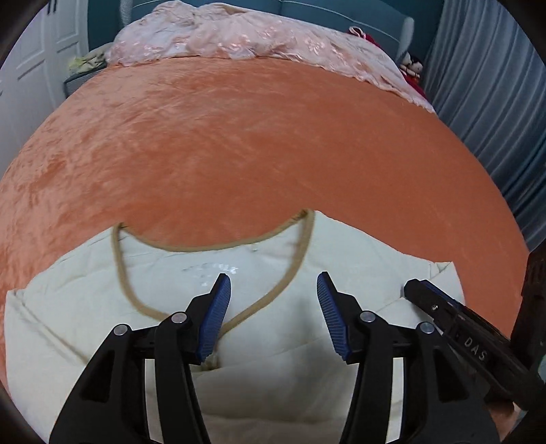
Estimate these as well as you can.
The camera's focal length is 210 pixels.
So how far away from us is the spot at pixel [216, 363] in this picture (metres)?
0.118

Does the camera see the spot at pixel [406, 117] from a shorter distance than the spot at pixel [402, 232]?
no

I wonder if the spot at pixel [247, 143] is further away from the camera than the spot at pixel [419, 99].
no

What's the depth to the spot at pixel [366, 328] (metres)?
0.067

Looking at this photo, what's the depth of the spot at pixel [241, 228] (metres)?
0.197

